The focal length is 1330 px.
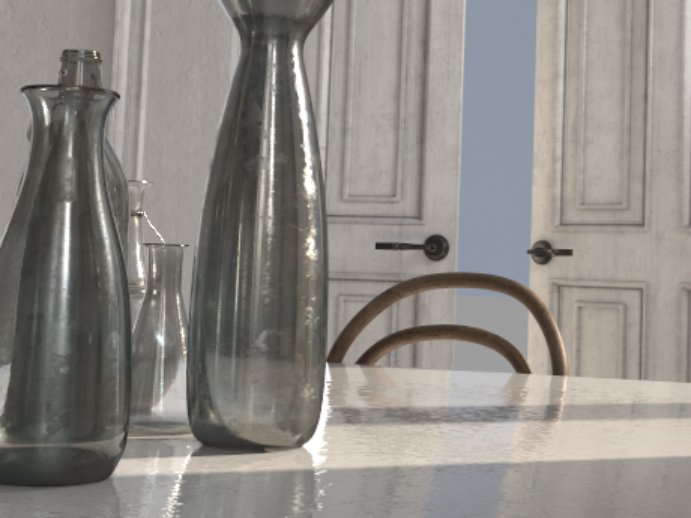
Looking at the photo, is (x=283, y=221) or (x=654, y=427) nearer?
(x=283, y=221)

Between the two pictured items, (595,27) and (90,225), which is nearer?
(90,225)

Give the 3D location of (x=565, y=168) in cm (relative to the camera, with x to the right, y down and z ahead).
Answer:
(72, -29, 429)

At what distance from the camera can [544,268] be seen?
4.32 meters

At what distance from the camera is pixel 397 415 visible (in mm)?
1321

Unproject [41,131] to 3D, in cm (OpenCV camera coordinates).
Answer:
(-20, -8, 89)

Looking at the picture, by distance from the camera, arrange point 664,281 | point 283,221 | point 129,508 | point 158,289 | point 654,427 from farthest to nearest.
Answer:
point 664,281
point 654,427
point 158,289
point 283,221
point 129,508

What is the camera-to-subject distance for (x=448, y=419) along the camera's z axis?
4.24ft

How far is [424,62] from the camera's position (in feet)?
13.5

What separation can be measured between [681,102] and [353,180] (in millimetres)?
1050

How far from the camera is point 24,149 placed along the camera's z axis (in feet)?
15.3

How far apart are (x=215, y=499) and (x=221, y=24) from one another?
366 cm

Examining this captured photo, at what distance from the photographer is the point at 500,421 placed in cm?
129

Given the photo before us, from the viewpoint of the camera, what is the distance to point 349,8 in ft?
13.9

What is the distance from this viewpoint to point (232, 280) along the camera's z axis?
104cm

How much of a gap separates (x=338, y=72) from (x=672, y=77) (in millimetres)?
1055

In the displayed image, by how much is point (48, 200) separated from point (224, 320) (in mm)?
205

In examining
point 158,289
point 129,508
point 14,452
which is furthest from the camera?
point 158,289

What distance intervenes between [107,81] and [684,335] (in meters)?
2.08

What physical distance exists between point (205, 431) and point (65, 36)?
3764 mm

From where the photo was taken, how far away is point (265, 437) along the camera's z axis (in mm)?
1039

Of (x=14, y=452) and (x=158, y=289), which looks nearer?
(x=14, y=452)

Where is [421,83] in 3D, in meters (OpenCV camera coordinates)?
(0.24, -0.55, 4.13)
